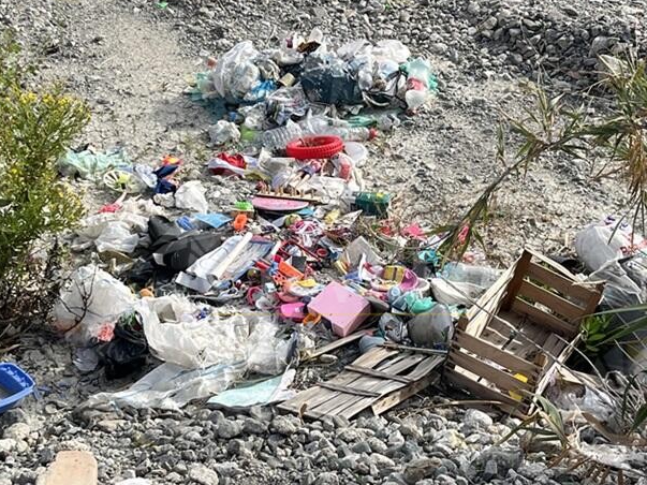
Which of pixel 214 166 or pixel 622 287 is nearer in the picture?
pixel 622 287

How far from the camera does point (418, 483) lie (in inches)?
116

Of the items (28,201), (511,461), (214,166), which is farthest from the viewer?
(214,166)

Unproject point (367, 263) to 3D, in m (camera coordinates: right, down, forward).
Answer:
(0.21, 0.10, 4.68)

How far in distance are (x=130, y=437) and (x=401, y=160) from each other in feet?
10.0

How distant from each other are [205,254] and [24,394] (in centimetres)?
126

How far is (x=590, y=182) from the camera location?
5.71 meters

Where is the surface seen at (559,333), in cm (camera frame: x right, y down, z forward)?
(102, 39, 427)

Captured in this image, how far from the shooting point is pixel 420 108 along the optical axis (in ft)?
21.4

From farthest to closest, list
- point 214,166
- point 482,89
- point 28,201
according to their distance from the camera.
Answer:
point 482,89 > point 214,166 > point 28,201

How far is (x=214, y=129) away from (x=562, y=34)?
2704 millimetres

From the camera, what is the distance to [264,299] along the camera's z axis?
4.41 meters

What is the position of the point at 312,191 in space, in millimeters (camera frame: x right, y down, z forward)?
(-59, -282, 5452)

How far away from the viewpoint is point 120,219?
497 centimetres

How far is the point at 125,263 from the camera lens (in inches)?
187

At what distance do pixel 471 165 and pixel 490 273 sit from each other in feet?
4.86

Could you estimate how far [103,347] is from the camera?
4.06 meters

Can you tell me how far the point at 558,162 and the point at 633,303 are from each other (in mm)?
1870

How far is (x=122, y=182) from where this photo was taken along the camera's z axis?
18.2 feet

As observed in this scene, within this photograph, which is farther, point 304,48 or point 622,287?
point 304,48

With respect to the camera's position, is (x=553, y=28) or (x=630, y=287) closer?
(x=630, y=287)

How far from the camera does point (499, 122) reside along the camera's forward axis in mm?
6336

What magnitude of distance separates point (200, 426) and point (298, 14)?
5019 mm
